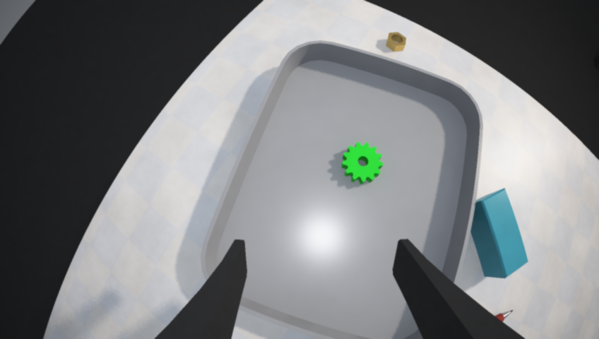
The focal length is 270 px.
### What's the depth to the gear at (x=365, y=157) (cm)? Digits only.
20.9

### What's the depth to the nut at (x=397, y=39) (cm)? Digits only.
25.4

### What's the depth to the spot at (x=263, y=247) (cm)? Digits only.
20.2

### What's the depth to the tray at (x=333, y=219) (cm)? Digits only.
20.6

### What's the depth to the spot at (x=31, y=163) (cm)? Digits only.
108.6

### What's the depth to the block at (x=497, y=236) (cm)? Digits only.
16.4

